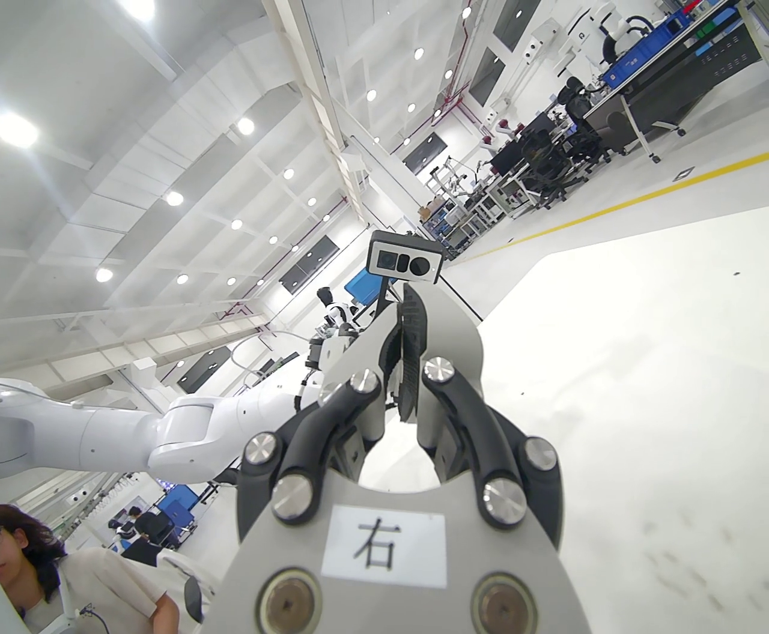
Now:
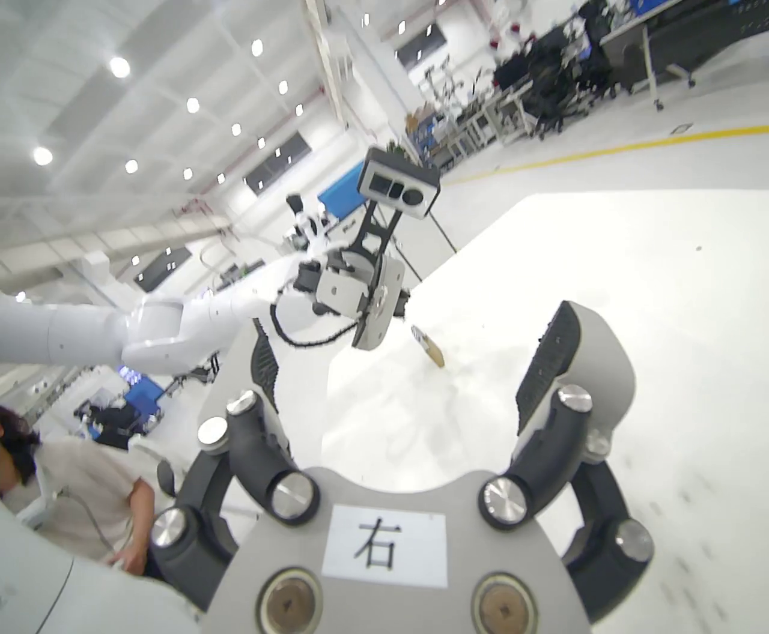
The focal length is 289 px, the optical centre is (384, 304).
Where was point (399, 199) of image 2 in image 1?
[407, 271]
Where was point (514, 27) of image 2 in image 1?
[503, 124]
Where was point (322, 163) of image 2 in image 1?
[348, 258]
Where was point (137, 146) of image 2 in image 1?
[188, 262]
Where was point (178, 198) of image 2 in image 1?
[222, 303]
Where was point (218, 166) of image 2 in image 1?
[258, 273]
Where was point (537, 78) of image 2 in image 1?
[532, 159]
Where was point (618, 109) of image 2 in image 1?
[616, 169]
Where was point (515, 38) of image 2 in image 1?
[505, 131]
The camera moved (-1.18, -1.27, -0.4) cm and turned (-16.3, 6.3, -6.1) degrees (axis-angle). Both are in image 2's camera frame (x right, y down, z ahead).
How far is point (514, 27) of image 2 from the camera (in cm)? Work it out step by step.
Same point in image 1: (503, 124)
Lens distortion: too large to triangulate
Depth by eye ≈ 446.0 cm
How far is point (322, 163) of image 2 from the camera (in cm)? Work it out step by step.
Same point in image 1: (348, 258)
Lens distortion: small
With the camera's turn undone = (348, 258) rotated by (16.3, -6.3, 6.1) degrees = (320, 159)
Disparity in y = 159 - 163 = -4 px, too small to triangulate
Depth by eye ≈ 549.9 cm
